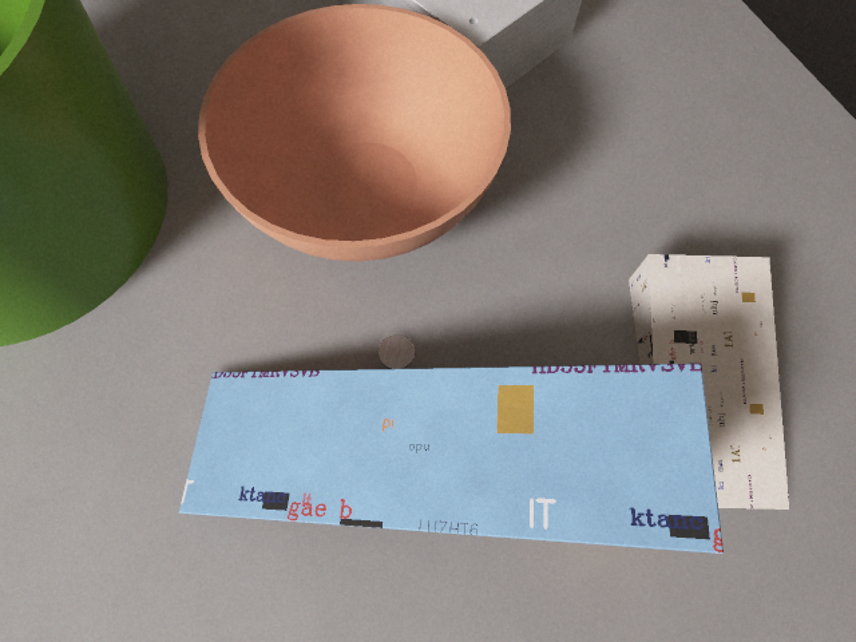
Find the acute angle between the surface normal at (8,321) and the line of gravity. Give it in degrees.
86
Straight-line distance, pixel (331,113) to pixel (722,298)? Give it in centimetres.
22.9
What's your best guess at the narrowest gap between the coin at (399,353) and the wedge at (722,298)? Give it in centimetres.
11.1
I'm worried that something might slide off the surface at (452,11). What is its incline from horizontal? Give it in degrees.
0
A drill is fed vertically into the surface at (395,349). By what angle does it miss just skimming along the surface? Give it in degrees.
90
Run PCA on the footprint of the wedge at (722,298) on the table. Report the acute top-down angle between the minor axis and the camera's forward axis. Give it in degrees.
89
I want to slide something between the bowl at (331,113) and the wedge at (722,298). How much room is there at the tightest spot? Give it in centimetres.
8.3
